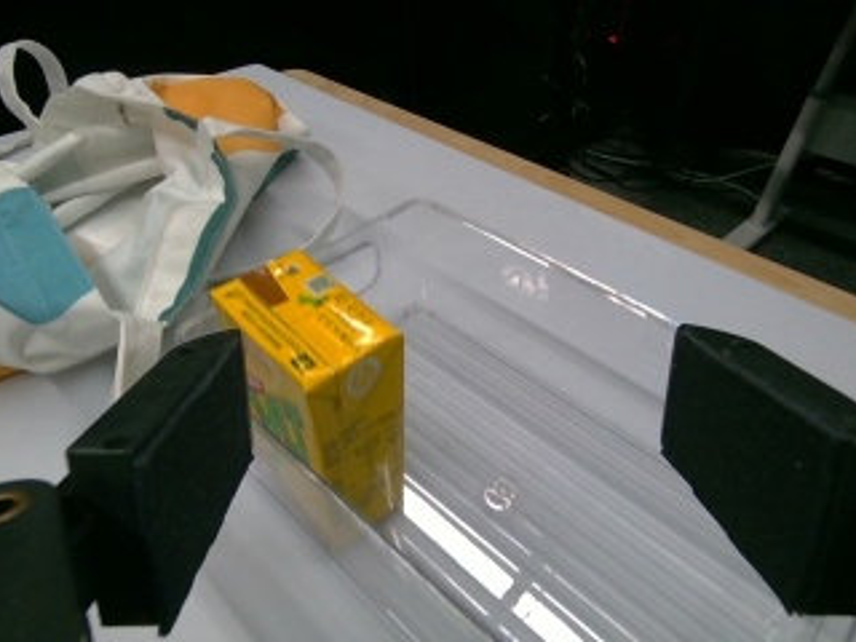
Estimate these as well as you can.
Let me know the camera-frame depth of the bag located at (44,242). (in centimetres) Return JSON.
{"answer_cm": 29}
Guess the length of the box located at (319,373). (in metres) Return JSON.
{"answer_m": 0.09}
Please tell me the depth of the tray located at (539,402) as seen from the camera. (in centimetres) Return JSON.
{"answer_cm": 32}
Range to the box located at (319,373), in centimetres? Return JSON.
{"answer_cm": 18}
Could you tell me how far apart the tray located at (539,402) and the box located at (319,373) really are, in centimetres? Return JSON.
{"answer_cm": 17}
